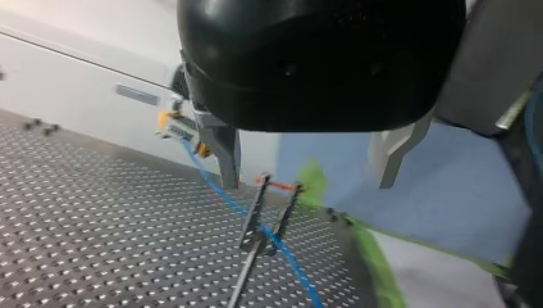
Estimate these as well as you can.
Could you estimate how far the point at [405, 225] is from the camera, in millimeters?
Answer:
Its depth is about 899 mm.
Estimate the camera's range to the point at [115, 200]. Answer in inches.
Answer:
19.7 in from the camera.
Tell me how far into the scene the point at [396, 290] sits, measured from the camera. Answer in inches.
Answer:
The camera is 21.4 in from the point at [396, 290].
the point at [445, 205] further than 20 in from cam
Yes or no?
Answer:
yes
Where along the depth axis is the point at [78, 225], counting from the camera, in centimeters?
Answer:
I'd say 43.1 cm.
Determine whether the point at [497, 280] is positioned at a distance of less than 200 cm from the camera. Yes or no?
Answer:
yes
